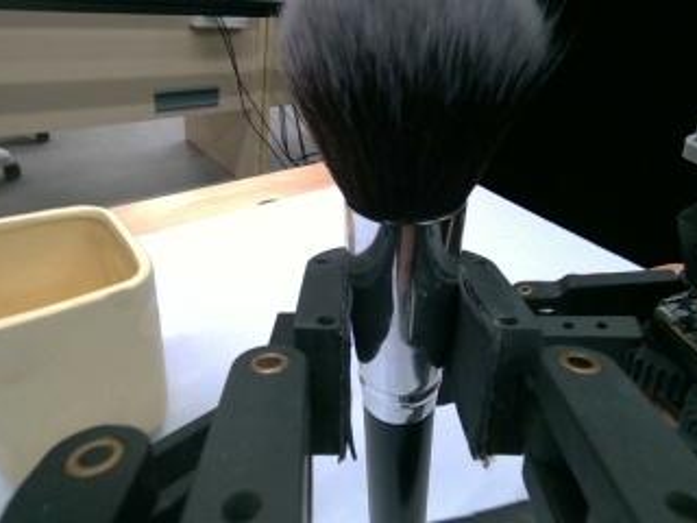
Q: I need to know which of the makeup brush at x=410, y=164 and the cream square cup at x=40, y=327 is farther from the camera.
A: the cream square cup
Q: I need to know which of the spot at x=375, y=288 and the spot at x=360, y=484 is farther from the camera.
A: the spot at x=360, y=484
Q: I need to know which of the spot at x=251, y=419 and the spot at x=234, y=197 is farther from the camera.
A: the spot at x=234, y=197
Q: I need to know which of the spot at x=434, y=271 and the spot at x=51, y=332 is farther from the camera.
A: the spot at x=51, y=332
Q: Now find how far the makeup brush at x=410, y=164 is from the spot at x=251, y=419. Give it in centimeters.
A: 4.4 cm
